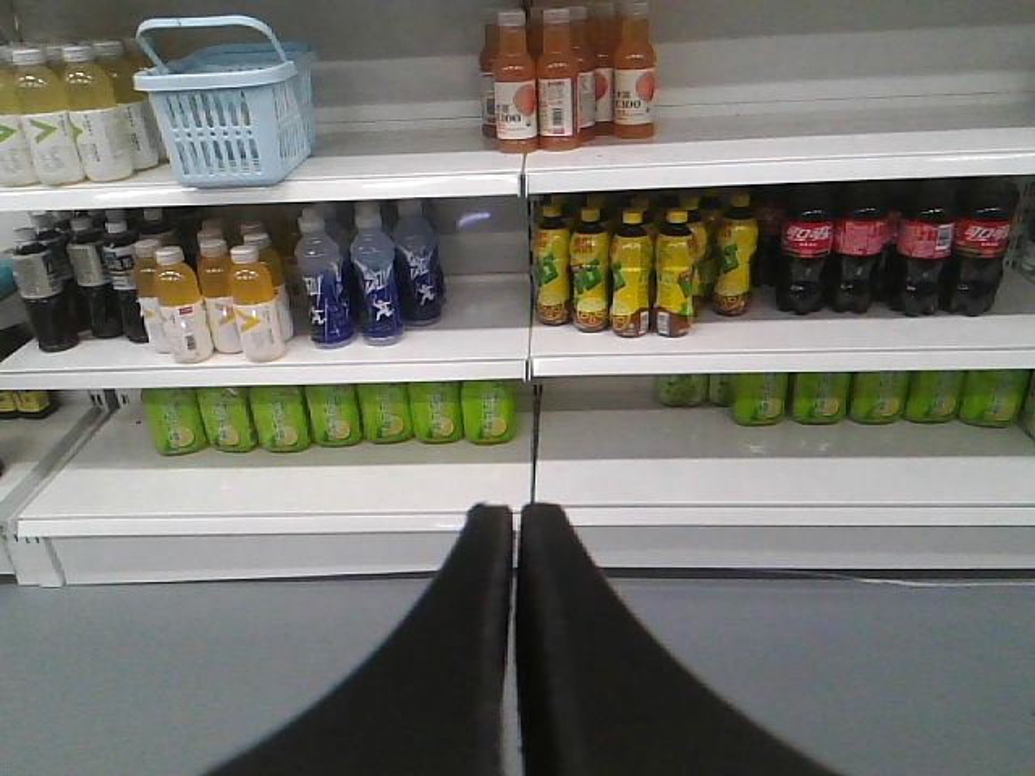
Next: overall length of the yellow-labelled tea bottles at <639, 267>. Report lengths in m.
Somewhere around 0.207 meters.
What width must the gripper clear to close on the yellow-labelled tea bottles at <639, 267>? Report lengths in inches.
2.5 inches wide.
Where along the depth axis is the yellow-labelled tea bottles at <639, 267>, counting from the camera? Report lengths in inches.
That's 49.6 inches.
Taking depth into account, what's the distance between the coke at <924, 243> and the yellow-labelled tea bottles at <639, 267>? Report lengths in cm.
45.3 centimeters
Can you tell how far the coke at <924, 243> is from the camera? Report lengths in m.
Approximately 1.274 meters.
